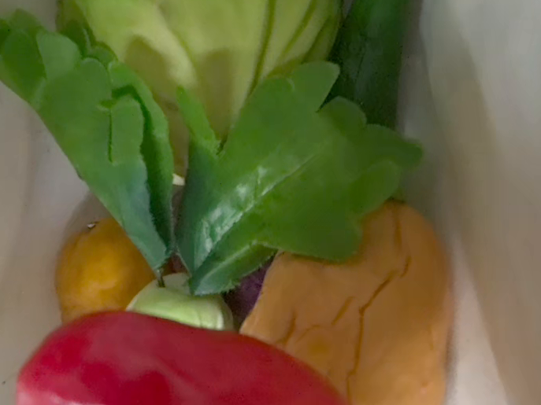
I'd like the distance from the camera to the spot at pixel (x=187, y=57).
A. 2.2in B. 3.5in C. 5.8in D. 9.5in
Answer:
C. 5.8in
I need to know: is the spot at pixel (x=93, y=54) nearer the camera than the spot at pixel (x=136, y=374) is?
A. Yes B. No
Answer:
B. No
From where this photo was taken, how far away is the spot at pixel (x=331, y=255)?
A. 8.9in B. 2.1in C. 3.4in D. 5.5in
Answer:
D. 5.5in
depth of the spot at pixel (x=36, y=368)
A. 3.0in B. 5.6in C. 10.6in
Answer:
A. 3.0in
